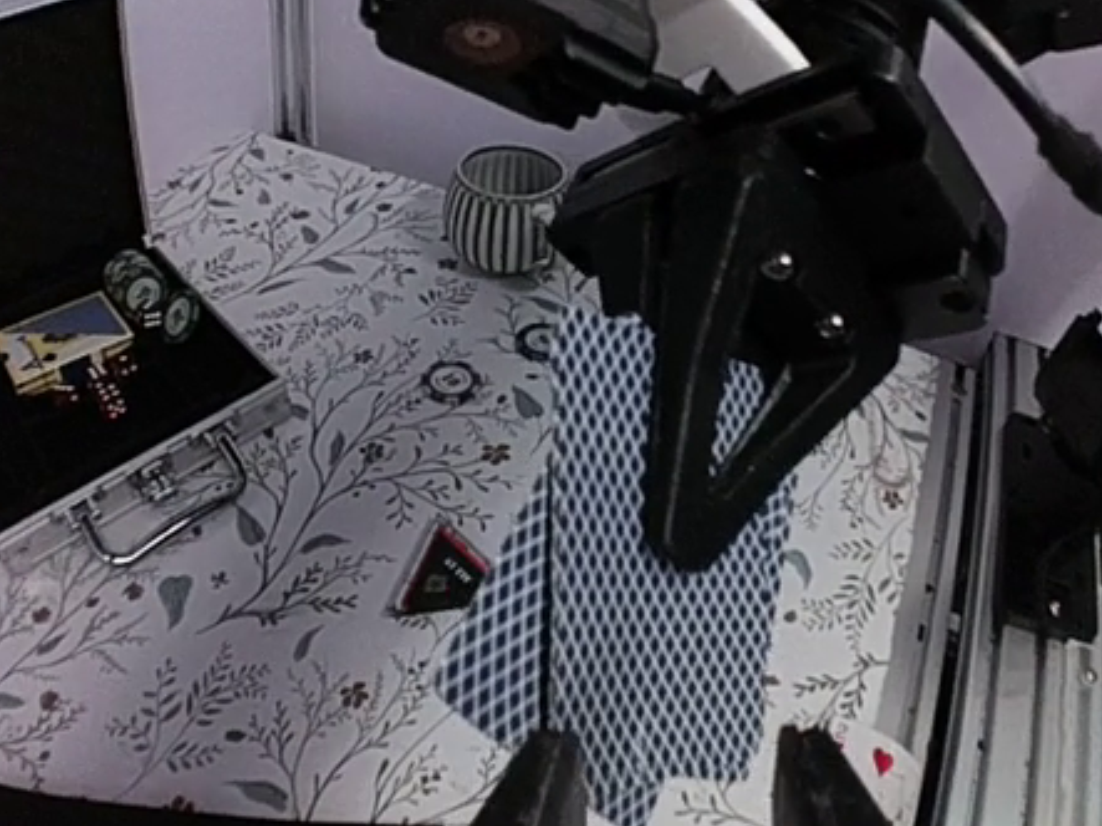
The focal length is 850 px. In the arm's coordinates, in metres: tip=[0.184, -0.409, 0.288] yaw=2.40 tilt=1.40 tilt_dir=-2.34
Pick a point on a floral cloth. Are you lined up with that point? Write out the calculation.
Floral cloth: at (232, 672)
Going straight down, the gripper lands: below the image
Offset right in the image ≈ -0.173 m
Offset up in the image ≈ 0.143 m
Image right, in the arm's axes = (cos(yaw), sin(yaw)) = (cos(2.40), sin(2.40)) = (-0.737, 0.675)
Image up, in the arm's axes = (-sin(yaw), cos(yaw)) = (-0.675, -0.737)
Move = offset right × image right + offset up × image up = -0.173 × (-0.737, 0.675) + 0.143 × (-0.675, -0.737) = (0.031, -0.222) m
Goal = tip + move = (0.184, -0.409) + (0.031, -0.222) = (0.215, -0.631) m
Length of the move = √(0.031² + (-0.222)²) = 0.224 m
Lined up (within 0.02 m)? 0.224 ≥ 0.02, so no
